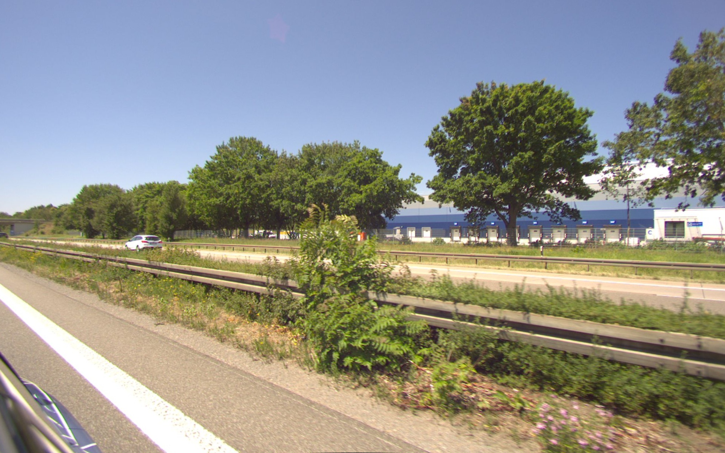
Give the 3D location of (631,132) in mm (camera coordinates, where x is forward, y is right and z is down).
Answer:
(29298, 21389, -7026)

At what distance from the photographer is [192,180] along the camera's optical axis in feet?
254

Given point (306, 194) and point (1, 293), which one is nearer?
point (1, 293)

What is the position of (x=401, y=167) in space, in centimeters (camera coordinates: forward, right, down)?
(5111, 613, -766)

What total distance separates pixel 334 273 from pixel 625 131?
3063 centimetres

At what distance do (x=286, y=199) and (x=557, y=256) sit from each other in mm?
38813

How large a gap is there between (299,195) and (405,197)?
49.3ft

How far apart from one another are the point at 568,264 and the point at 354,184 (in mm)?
29251

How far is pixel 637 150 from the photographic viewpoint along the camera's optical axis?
28.1 m

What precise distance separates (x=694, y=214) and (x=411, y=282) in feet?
237

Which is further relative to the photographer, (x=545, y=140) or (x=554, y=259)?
(x=545, y=140)

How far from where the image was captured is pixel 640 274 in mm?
17689

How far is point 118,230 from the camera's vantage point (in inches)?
3114

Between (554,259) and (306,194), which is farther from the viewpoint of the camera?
(306,194)

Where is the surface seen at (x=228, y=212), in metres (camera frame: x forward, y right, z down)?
(69.92, -23.77, -2.30)

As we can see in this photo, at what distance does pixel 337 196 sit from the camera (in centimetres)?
5172

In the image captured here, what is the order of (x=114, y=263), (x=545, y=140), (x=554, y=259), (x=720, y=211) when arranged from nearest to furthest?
1. (x=114, y=263)
2. (x=554, y=259)
3. (x=545, y=140)
4. (x=720, y=211)

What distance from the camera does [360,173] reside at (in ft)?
160

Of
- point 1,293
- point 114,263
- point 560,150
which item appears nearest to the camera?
point 1,293

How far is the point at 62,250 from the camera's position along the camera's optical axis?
1549 centimetres

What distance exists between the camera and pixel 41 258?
680 inches

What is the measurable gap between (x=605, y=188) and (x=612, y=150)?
379 cm

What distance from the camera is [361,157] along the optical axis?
167 feet
